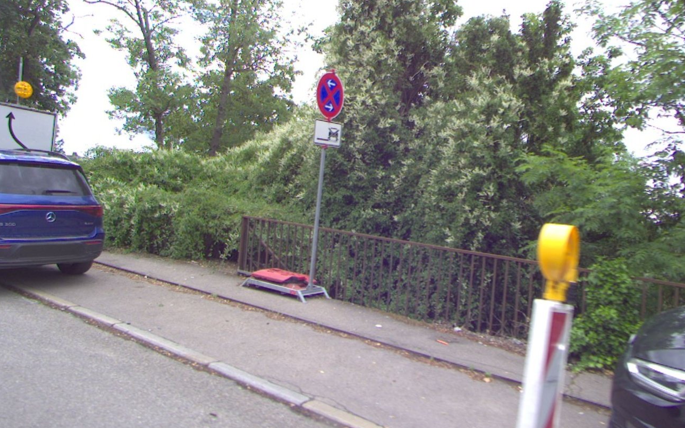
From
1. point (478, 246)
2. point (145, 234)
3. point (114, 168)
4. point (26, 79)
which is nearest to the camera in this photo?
point (478, 246)

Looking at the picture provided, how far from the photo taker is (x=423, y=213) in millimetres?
9073

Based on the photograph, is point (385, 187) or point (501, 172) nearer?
point (501, 172)

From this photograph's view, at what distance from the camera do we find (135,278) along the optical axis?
26.1 ft

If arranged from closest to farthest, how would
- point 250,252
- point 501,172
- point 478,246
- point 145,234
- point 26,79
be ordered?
point 478,246 < point 501,172 < point 250,252 < point 145,234 < point 26,79

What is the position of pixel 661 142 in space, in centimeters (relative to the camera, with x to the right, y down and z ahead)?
(380, -82, 602)

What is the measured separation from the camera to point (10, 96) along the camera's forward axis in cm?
1870

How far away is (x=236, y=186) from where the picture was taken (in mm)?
12199

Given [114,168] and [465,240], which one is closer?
[465,240]

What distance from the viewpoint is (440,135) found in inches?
358

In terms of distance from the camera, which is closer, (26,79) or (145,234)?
(145,234)

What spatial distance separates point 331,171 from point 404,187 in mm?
1398

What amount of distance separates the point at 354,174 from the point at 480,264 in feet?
10.00

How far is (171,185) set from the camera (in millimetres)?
11848

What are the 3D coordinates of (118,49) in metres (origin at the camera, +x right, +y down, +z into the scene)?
(-7.22, -5.15, 17.50)

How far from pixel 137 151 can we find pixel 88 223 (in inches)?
209

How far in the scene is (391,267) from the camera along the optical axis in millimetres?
9669

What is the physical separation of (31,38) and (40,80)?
343cm

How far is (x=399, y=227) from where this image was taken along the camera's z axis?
9.40m

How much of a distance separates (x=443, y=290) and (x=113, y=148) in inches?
312

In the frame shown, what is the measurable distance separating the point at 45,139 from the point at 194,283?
7352mm

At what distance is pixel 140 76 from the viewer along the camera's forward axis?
58.6 ft

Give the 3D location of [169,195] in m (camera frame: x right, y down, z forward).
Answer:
(-3.19, -0.33, 9.93)
